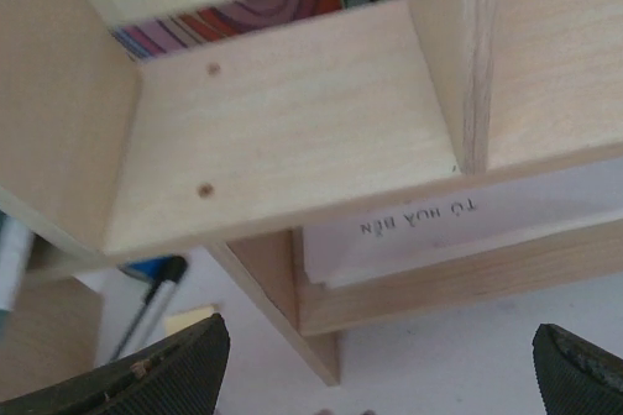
Prompt: Should the hand be moved left or right to match up with the spiral notebook @ (360,247)? Reply in plain English.
Response: To center on the spiral notebook @ (360,247), the arm must translate left.

Prompt: Report the distance the spiral notebook @ (360,247) lies ahead of the fingertips along the gripper's heading. A rough figure will do. Reply in plain English.
Response: Moving straight along its axis, the tool tip reaches the level of the spiral notebook @ (360,247) after 16 centimetres.

